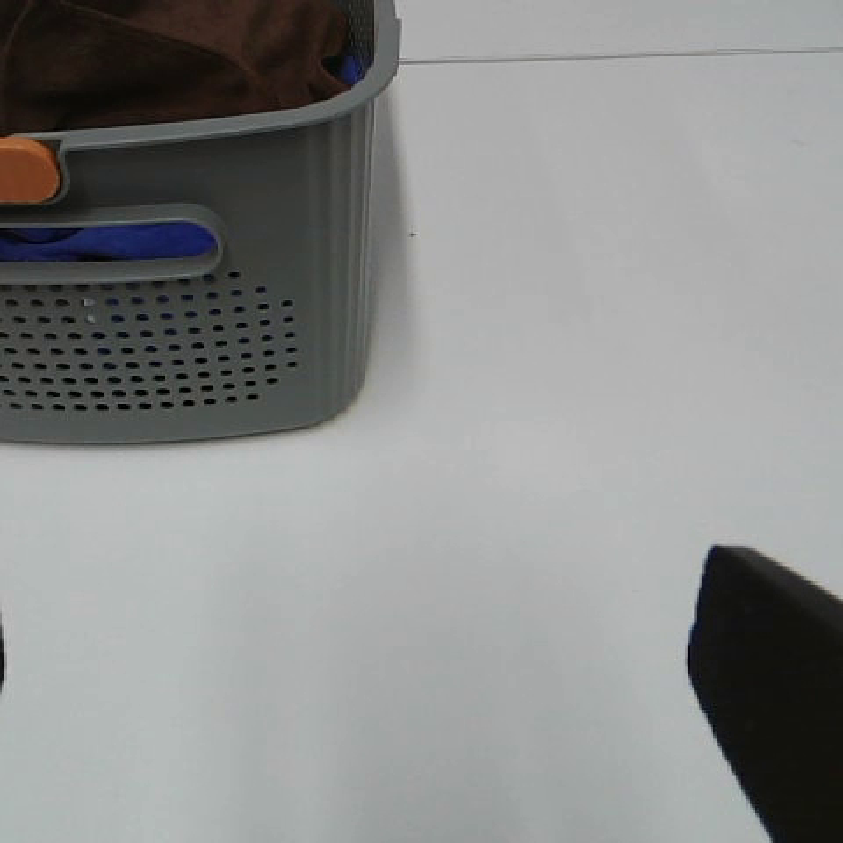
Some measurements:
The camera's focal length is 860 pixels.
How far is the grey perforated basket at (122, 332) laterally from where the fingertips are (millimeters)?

95mm left

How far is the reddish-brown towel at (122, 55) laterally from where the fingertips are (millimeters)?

112mm left

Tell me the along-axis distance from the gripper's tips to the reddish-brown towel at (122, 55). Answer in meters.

approx. 0.384m

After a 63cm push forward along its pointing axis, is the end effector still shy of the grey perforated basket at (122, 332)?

no

